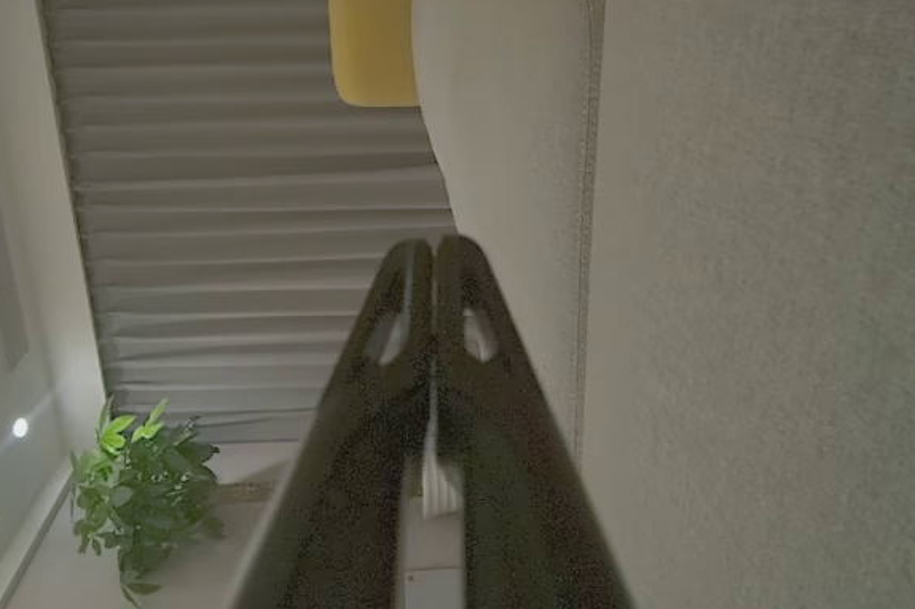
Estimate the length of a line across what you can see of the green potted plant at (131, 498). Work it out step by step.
True size ≈ 74.4 cm
Edges: (79, 546), (198, 439)
Size in pixels = √((198 - 79)² + (546 - 439)²) = 160 px
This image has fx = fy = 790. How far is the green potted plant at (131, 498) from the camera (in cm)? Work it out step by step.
Distance = focal length · true size / size in pixels = 790 · 74.4 / 160 = 367.4 cm
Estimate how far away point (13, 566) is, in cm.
366.4
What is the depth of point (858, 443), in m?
0.188
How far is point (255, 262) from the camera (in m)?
4.214
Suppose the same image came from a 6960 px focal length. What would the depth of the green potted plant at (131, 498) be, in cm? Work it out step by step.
Distance = focal length · true size / size in pixels = 6960 · 74.4 / 160 = 3236.4 cm
